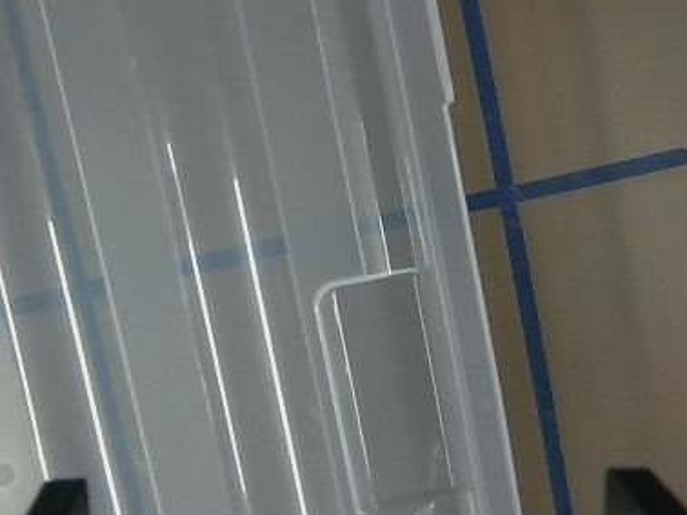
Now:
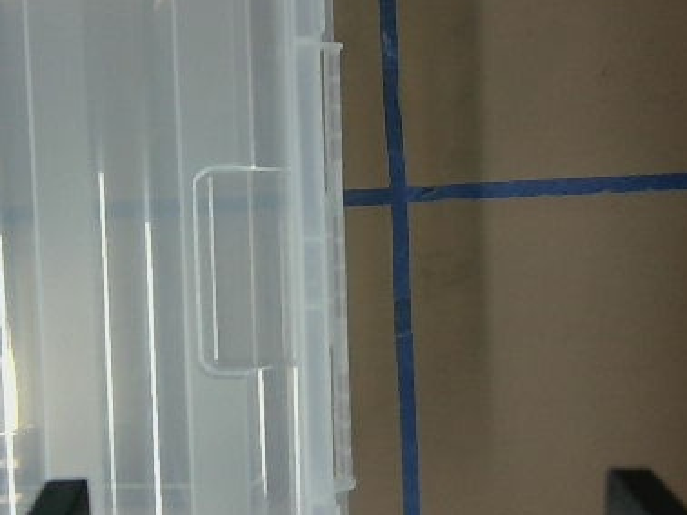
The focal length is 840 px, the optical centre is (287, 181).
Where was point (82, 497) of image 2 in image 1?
on the gripper
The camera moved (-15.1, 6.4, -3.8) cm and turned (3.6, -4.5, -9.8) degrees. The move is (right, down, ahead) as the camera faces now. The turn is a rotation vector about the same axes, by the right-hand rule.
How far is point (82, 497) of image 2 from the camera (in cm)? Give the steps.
In image 1: it moves with the camera, so can't triangulate
Estimated depth ~ 14.0 cm
